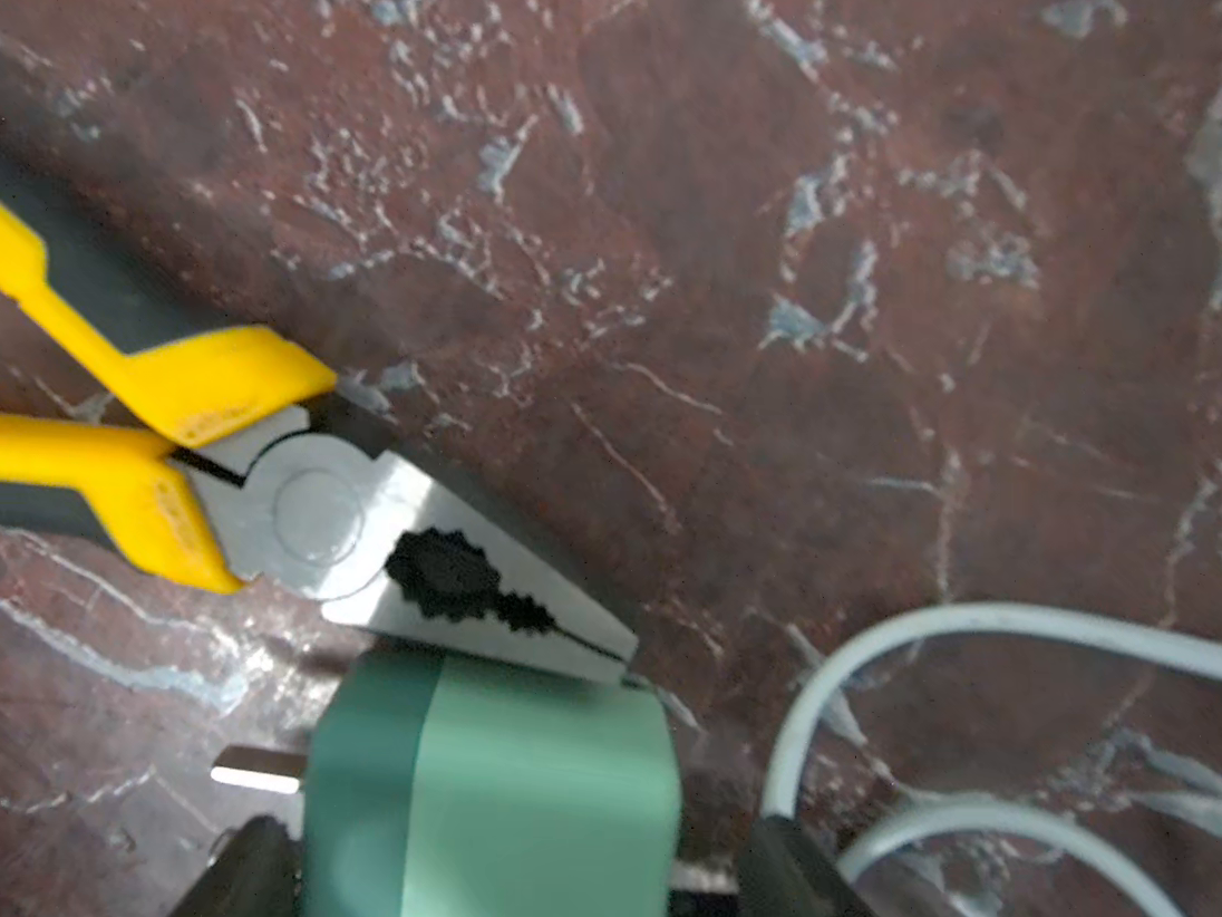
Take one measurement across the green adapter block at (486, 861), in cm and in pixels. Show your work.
Physical size ≈ 4.4 cm
Endpoints: (304, 836), (666, 886)
Apparent size = √((666 - 304)² + (886 - 836)²) = 365 px
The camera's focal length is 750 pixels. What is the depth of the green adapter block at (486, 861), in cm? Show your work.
Distance = focal length × physical size / apparent size = 750 × 4.4 / 365 = 9.0 cm
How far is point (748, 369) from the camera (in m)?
0.10
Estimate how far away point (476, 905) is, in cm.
9.0
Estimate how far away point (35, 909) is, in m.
0.13
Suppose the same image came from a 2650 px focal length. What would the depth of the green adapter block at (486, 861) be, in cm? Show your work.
Distance = focal length × physical size / apparent size = 2650 × 4.4 / 365 = 31.9 cm
